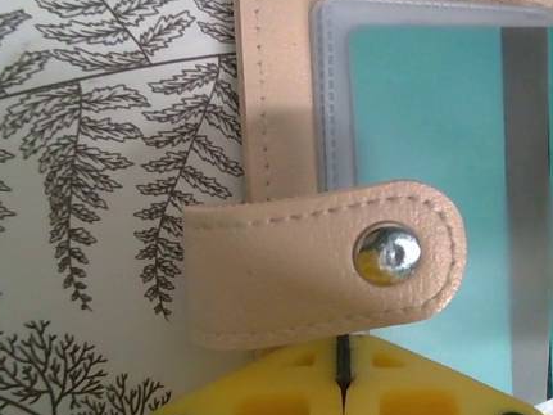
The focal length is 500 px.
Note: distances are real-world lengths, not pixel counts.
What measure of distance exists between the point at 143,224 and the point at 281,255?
27 millimetres

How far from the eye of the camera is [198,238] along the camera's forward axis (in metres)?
0.07

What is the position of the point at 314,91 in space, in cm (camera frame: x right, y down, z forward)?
(0.7, -2.1, 8.8)

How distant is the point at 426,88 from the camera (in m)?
0.09

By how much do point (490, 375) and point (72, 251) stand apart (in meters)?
0.09

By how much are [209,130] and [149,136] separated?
0.01m

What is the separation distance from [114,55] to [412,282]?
59 mm

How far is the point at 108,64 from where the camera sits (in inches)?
3.24

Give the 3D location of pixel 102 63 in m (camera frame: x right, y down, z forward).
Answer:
(-0.028, -0.023, 0.082)

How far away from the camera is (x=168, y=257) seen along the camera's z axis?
88 millimetres

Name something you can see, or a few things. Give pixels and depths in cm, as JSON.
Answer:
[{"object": "teal credit card", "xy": [431, 125], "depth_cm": 9.4}]

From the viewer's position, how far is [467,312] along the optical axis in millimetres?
102

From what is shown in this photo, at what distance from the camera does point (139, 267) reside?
87 millimetres

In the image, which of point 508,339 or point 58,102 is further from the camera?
point 508,339

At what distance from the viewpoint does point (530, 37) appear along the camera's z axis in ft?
0.33

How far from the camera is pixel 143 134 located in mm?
85

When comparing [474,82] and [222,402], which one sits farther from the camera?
[474,82]
